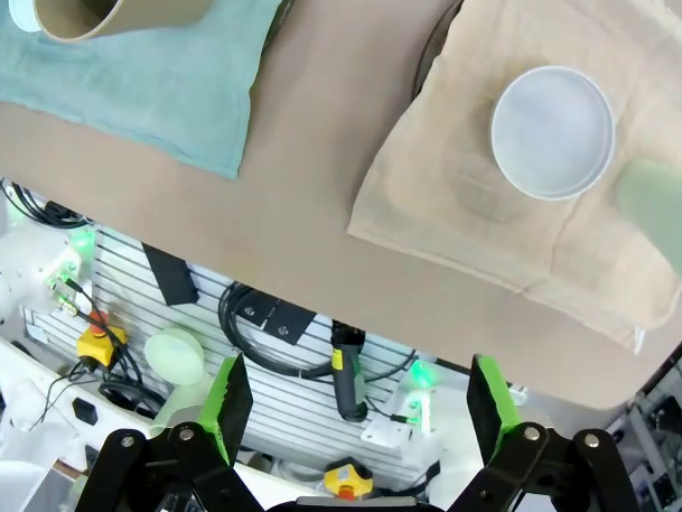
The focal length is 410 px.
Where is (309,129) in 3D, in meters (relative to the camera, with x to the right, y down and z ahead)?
(-0.029, -0.117, 0.362)

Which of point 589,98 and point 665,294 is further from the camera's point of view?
point 665,294

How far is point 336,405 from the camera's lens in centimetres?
67.3

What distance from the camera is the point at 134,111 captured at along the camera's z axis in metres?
0.360

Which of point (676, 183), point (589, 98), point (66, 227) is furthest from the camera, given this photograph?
point (66, 227)

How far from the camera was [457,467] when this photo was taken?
52.5 cm

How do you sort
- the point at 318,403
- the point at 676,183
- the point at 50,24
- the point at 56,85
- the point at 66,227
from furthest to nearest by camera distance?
1. the point at 318,403
2. the point at 66,227
3. the point at 56,85
4. the point at 676,183
5. the point at 50,24

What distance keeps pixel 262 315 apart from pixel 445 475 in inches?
14.84

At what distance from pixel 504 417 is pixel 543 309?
1.248ft

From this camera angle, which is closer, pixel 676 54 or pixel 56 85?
pixel 676 54

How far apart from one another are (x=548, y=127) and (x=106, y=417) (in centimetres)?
95.0

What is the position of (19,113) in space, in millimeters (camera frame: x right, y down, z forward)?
(-401, -178, 370)

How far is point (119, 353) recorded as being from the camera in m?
0.675

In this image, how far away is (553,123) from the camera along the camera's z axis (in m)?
0.305

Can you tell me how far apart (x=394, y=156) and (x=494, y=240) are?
5.08 inches

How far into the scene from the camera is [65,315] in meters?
0.691

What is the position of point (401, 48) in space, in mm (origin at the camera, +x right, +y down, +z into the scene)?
(51, -180, 319)

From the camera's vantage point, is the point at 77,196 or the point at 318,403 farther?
the point at 318,403

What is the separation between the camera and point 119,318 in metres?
0.685

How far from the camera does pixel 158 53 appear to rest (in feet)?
1.090

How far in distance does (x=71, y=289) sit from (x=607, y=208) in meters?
0.804

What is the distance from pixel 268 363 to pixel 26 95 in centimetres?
56.8

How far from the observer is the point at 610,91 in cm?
30.4
